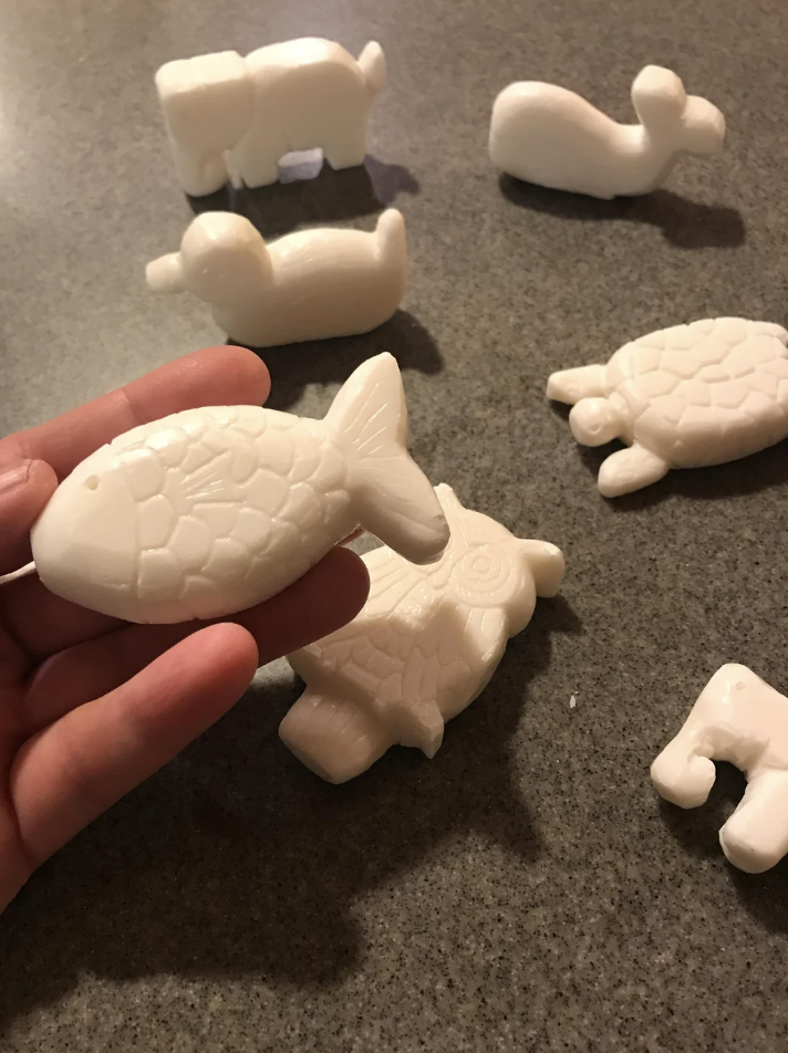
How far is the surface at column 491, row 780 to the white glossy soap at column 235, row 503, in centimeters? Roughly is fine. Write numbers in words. Nine centimetres.
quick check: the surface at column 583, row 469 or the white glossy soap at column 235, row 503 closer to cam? The white glossy soap at column 235, row 503.
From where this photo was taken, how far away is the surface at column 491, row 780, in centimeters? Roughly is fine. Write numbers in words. Thirty centimetres.
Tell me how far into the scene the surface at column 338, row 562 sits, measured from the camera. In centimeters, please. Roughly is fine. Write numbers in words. Twenty-eight centimetres.
